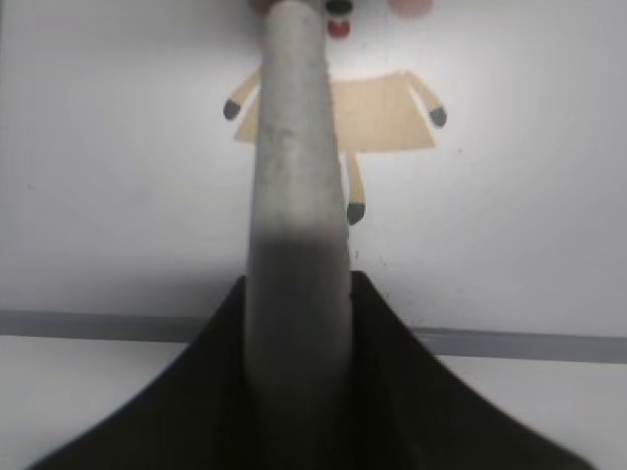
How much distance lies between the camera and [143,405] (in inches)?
2.87

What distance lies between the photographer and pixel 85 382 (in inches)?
6.96

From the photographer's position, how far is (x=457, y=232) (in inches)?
6.41

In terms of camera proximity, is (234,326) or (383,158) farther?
(383,158)

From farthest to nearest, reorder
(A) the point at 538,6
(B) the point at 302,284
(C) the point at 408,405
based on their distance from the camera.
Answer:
1. (A) the point at 538,6
2. (B) the point at 302,284
3. (C) the point at 408,405

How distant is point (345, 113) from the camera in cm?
16.3

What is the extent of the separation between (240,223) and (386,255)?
0.156 ft

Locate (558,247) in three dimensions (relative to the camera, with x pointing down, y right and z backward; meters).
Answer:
(0.004, 0.075, -0.162)

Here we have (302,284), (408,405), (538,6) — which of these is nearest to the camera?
(408,405)

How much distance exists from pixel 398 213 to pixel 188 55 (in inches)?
3.32

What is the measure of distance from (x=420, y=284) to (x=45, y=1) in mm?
153

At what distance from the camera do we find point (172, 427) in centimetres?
6.8

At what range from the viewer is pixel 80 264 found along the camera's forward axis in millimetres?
170

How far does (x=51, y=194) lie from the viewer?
16.9cm

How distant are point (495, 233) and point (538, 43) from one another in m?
0.060

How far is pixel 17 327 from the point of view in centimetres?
17.1

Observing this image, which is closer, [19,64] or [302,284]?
[302,284]

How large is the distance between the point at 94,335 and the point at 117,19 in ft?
0.339

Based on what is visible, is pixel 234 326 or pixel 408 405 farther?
pixel 234 326

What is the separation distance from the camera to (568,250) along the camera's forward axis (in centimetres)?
16.2

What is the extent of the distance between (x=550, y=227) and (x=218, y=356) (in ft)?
0.386

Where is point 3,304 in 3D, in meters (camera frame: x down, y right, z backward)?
(0.023, -0.101, -0.170)

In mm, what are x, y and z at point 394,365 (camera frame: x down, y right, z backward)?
(21, 13, -83)
